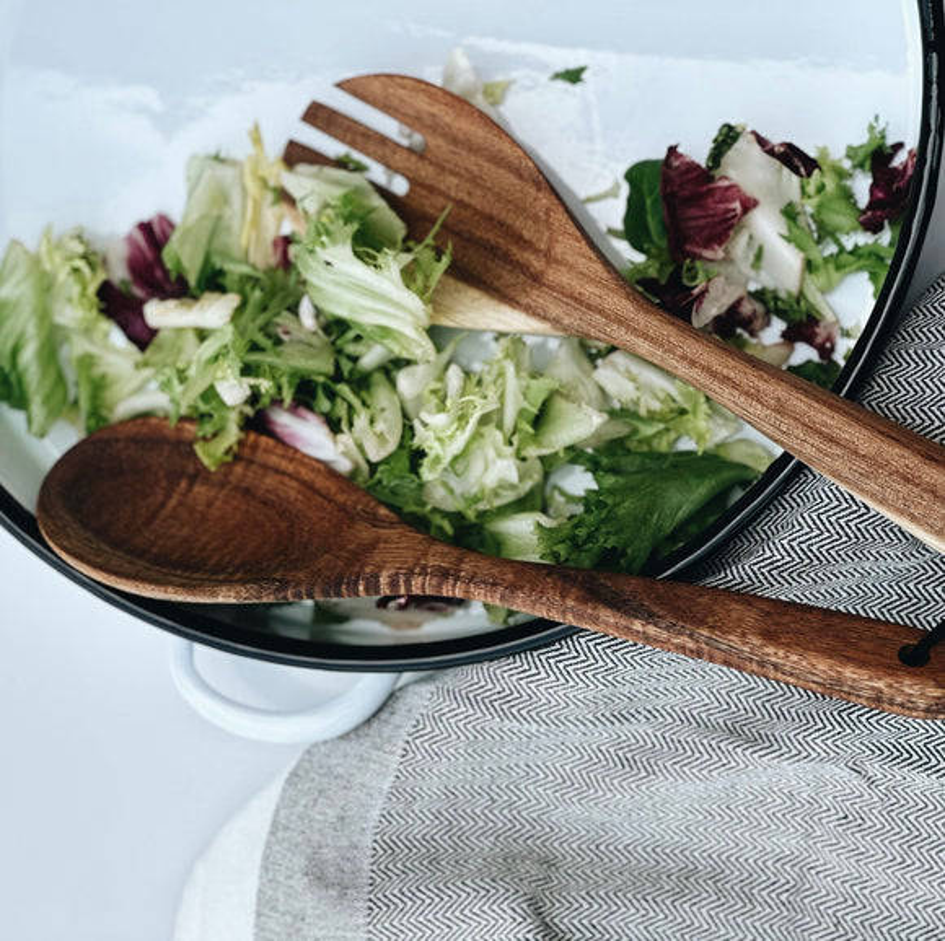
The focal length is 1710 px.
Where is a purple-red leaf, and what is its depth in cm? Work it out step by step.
Position in the image: (140, 279)
Edge pixels: (127, 337), (157, 215)
Span in the image = √((157 − 127)² + (337 − 215)²) = 126 px
Physical span ≈ 4.7 cm
Distance from the camera = focal length × physical span / span in the image = 1710 × 4.7 / 126 = 63.8 cm
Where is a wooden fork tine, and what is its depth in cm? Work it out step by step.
Position in the image: (360, 137)
Edge pixels: (307, 109), (416, 166)
Span in the image = √((416 − 307)² + (166 − 109)²) = 123 px
Physical span ≈ 4.4 cm
Distance from the camera = focal length × physical span / span in the image = 1710 × 4.4 / 123 = 61.2 cm
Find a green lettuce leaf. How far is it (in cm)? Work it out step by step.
Position in the image: (639, 507)
Edge pixels: (541, 552), (745, 464)
Span in the image = √((745 − 541)² + (552 − 464)²) = 222 px
Physical span ≈ 7.4 cm
Distance from the camera = focal length × physical span / span in the image = 1710 × 7.4 / 222 = 57.0 cm
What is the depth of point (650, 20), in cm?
61.6
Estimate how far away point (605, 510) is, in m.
0.57
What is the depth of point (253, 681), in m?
0.66
